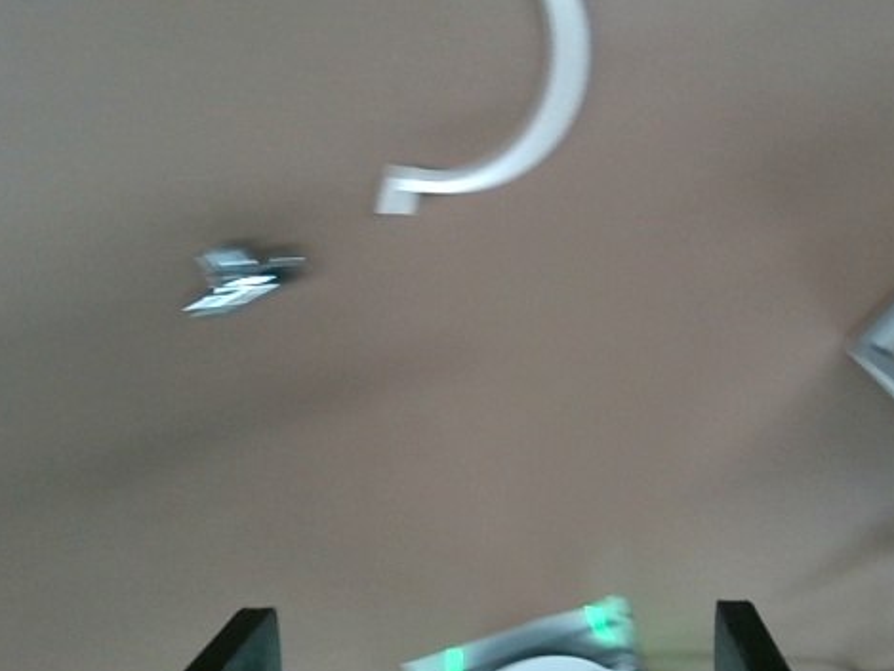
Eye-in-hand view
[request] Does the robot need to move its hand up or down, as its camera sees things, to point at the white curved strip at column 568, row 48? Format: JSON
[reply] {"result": "up"}
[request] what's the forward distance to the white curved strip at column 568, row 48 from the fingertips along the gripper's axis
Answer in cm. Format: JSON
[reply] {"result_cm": 28.7}
